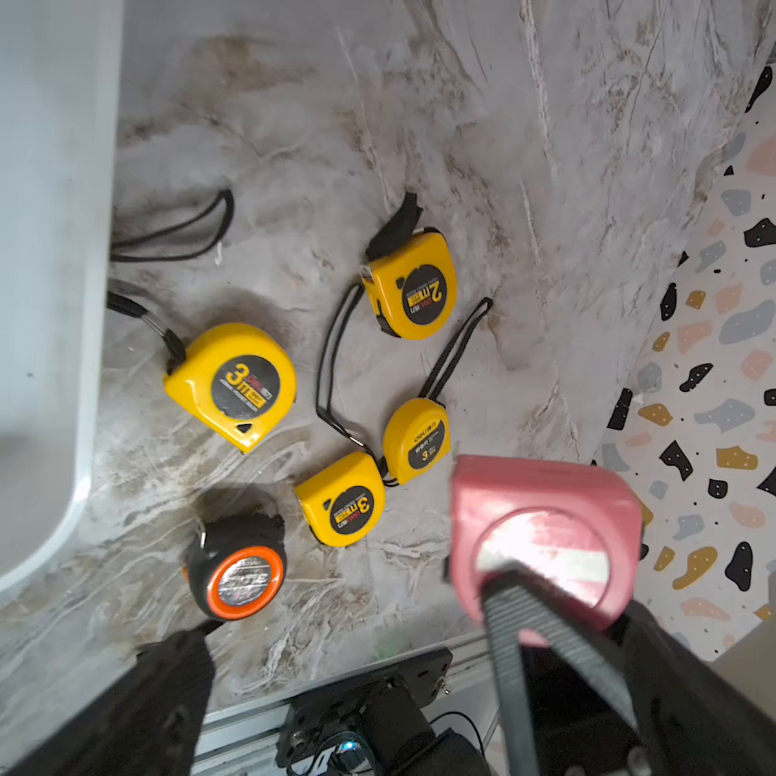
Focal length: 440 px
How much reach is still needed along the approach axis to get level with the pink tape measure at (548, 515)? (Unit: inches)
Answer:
1.6 inches
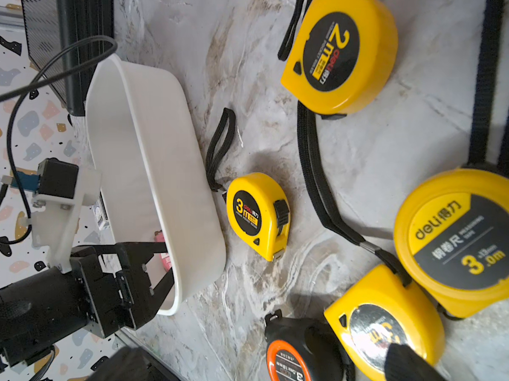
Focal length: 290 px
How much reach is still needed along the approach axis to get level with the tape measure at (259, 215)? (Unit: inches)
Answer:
4.8 inches
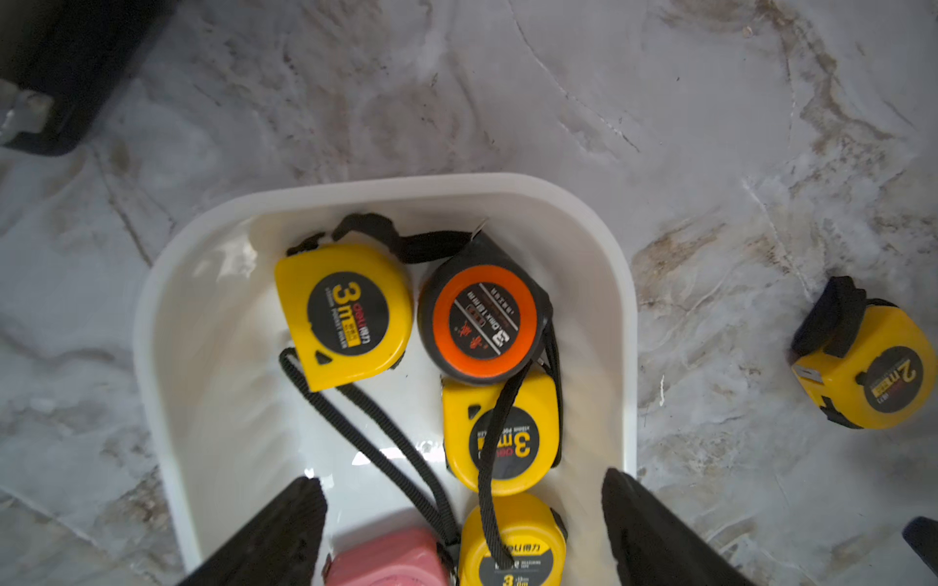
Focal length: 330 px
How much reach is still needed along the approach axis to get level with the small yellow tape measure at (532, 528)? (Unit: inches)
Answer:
1.5 inches
